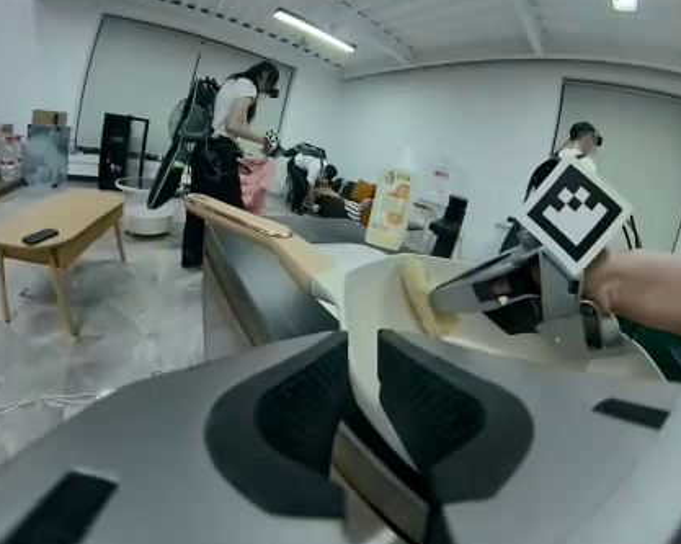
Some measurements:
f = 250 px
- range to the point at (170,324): 4 feet
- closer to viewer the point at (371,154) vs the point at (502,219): the point at (502,219)
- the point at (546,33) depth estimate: 4 feet
